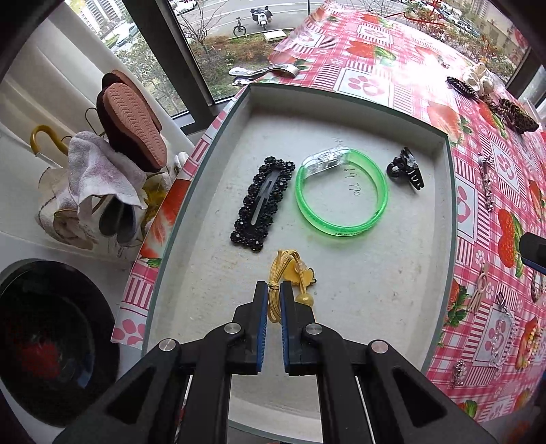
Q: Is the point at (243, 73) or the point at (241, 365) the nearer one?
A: point at (241, 365)
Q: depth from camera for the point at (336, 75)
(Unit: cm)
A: 21.5
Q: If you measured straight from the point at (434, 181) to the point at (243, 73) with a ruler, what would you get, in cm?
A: 29.9
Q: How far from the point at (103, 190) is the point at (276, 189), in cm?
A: 33.3
